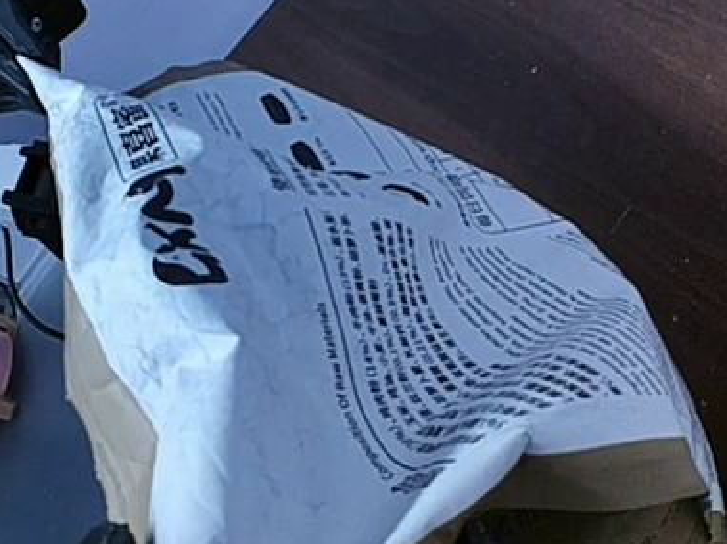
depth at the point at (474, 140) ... 42 cm
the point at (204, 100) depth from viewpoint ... 23 cm
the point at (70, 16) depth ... 27 cm
